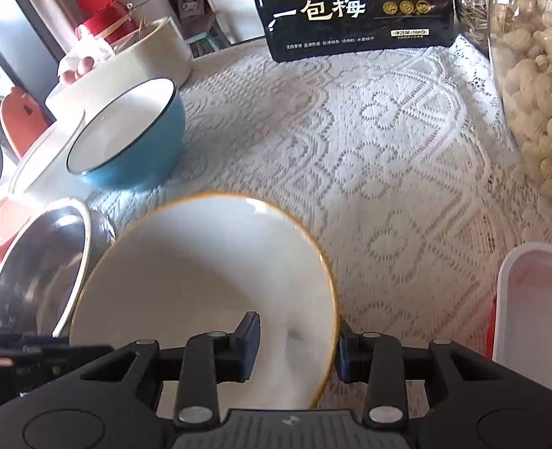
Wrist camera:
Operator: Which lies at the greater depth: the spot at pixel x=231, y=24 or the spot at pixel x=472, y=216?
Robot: spot at pixel x=231, y=24
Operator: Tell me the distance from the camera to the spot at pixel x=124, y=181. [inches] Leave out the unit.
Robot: 11
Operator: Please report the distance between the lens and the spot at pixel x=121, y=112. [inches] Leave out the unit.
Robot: 13
